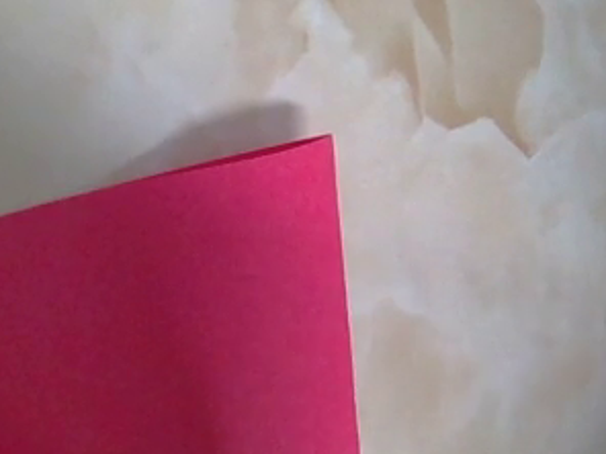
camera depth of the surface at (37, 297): 0.078 metres.
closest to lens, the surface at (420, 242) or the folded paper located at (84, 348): The folded paper located at (84, 348).
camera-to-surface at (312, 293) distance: 0.107 metres.
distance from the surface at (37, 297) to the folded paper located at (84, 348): 0.008 metres.
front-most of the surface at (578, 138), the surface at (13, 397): The surface at (13, 397).
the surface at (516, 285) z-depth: 0.152 metres.
